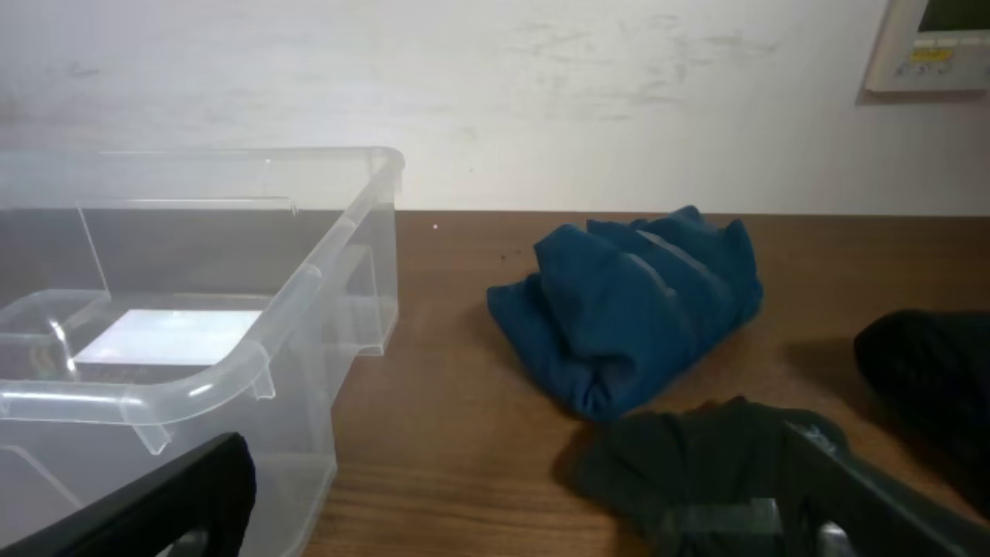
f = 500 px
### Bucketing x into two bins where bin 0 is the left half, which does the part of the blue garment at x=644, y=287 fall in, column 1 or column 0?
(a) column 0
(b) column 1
b

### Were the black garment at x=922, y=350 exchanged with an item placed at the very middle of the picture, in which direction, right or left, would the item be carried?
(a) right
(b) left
a

